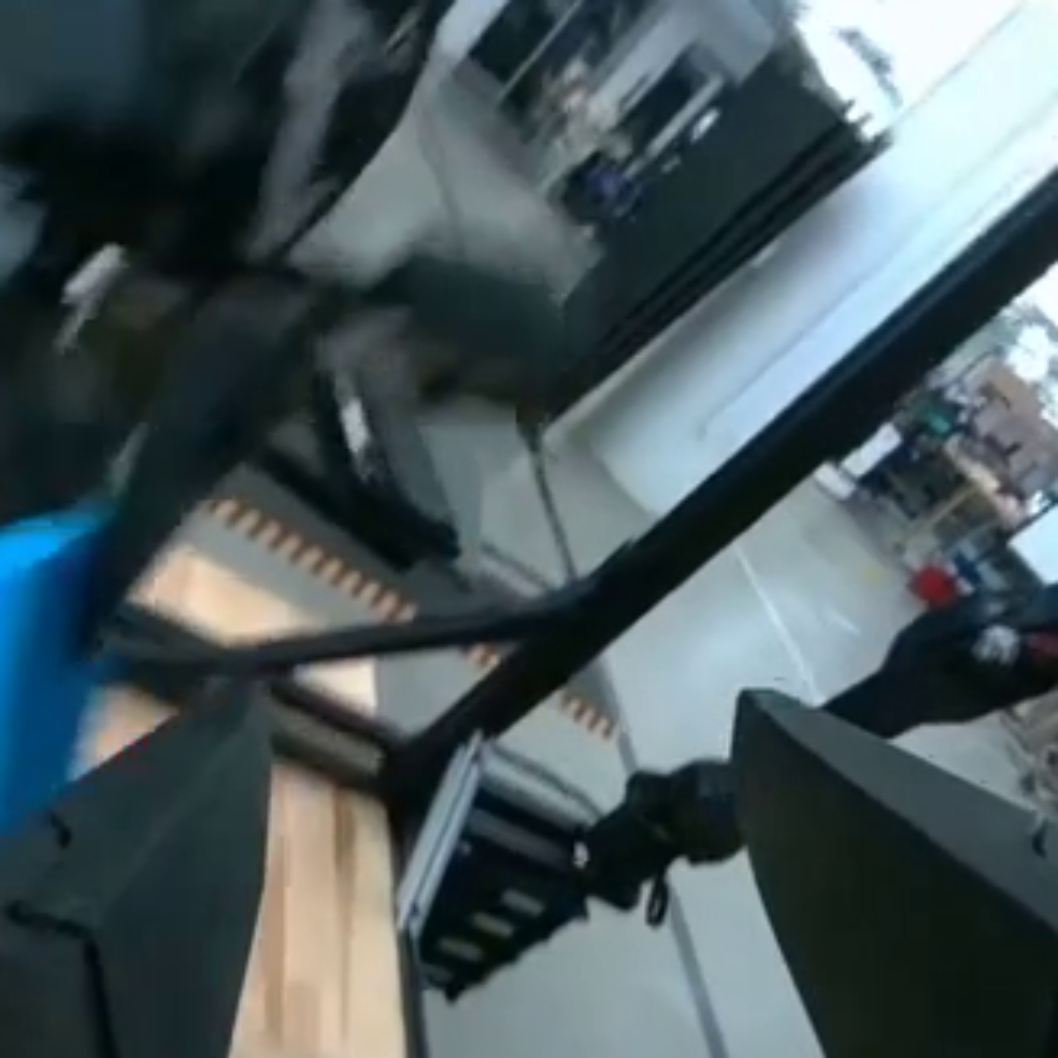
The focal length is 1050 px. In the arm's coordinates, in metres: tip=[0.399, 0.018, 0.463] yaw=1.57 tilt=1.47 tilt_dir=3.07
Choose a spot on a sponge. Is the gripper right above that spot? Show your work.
Sponge: pixel (11, 717)
Spot straight below the gripper: below the image
Error right in the image: about -0.039 m
Error up in the image: about 0.072 m
Image right, in the arm's axes = (cos(yaw), sin(yaw)) = (cos(1.57), sin(1.57)) = (0.001, 1.000)
Image up, in the arm's axes = (-sin(yaw), cos(yaw)) = (-1.000, 0.001)
Move = error right * image right + error up * image up = -0.039 * (0.001, 1.000) + 0.072 * (-1.000, 0.001) = (-0.072, -0.039) m
Target = tip + move = (0.399, 0.018) + (-0.072, -0.039) = (0.327, -0.021) m
Distance to move = sqrt((-0.072)^2 + (-0.039)^2) = 0.082 m
Lined up (within 0.02 m)? 0.082 >= 0.02, so no
